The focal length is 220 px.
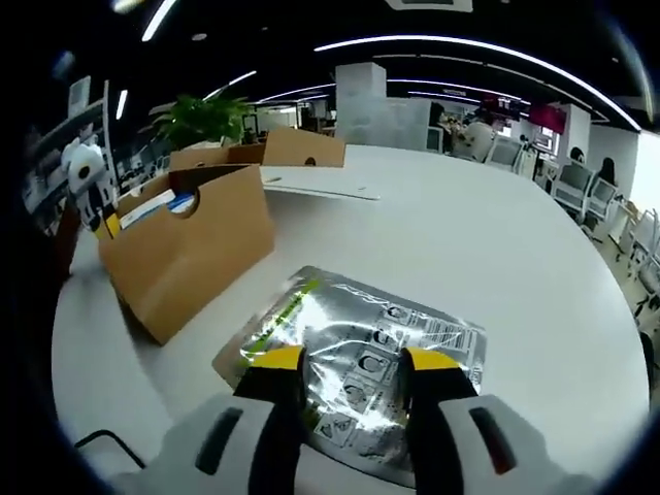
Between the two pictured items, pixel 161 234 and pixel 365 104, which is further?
pixel 365 104

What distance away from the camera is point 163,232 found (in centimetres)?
10.7

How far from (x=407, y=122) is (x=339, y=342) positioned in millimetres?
979

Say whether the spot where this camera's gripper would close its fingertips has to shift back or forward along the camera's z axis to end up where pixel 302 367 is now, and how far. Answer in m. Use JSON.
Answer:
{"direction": "back", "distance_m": 0.039}

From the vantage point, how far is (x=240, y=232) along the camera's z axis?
175 millimetres

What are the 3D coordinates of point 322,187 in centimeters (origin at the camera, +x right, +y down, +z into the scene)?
(-4.0, -11.8, 38.9)

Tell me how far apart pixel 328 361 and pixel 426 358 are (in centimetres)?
5.9

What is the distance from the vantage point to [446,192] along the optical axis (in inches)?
14.32

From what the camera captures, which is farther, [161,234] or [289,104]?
[289,104]

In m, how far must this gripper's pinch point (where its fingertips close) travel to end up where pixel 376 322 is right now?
0.019

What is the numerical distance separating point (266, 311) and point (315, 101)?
5.634 metres

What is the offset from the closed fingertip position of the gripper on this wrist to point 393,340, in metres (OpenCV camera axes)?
(0.020, 0.002, 0.001)

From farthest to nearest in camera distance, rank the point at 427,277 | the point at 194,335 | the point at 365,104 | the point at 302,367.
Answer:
the point at 365,104
the point at 427,277
the point at 194,335
the point at 302,367

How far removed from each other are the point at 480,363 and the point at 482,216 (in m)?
0.248

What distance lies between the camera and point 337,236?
0.242 m

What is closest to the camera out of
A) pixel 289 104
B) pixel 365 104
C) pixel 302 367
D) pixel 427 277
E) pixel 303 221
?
pixel 302 367

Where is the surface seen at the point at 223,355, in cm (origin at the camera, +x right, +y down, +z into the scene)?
(-8.4, 7.2, 12.1)

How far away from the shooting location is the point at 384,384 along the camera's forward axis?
4.11 inches

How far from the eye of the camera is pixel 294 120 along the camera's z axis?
4.592 meters

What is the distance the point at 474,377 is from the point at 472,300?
0.070m

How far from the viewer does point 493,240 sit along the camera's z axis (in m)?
0.226

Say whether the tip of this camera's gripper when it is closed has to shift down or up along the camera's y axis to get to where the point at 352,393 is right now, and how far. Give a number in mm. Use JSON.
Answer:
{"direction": "down", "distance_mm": 23}

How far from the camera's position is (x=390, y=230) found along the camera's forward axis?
0.820 feet

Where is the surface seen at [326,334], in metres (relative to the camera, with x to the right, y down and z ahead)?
(-0.012, 0.055, 0.135)

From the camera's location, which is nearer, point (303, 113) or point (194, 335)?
point (194, 335)

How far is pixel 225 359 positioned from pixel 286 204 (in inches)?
10.06

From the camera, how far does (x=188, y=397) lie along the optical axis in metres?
0.089
